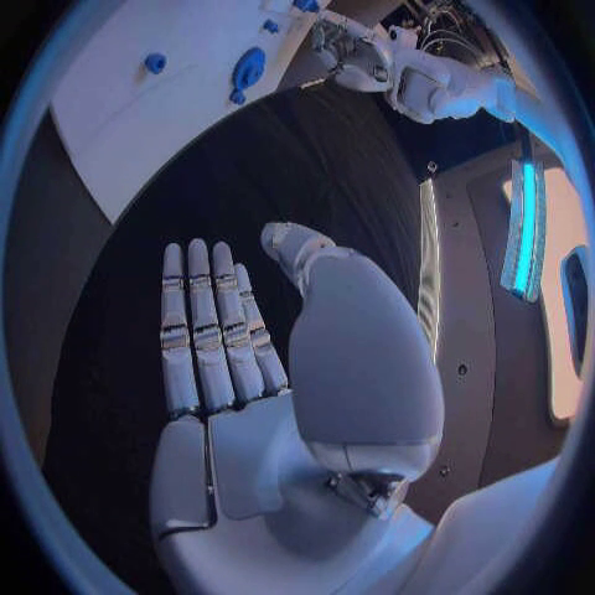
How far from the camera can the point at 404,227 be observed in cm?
141.4

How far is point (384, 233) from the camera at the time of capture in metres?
1.136

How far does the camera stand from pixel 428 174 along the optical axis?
184.8 cm

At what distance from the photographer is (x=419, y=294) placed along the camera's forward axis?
1.580 m

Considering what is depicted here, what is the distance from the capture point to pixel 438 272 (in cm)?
148.0

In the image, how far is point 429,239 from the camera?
1.681m

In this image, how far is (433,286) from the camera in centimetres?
147.8

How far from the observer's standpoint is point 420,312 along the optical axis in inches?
58.83

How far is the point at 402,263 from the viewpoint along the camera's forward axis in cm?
132.1
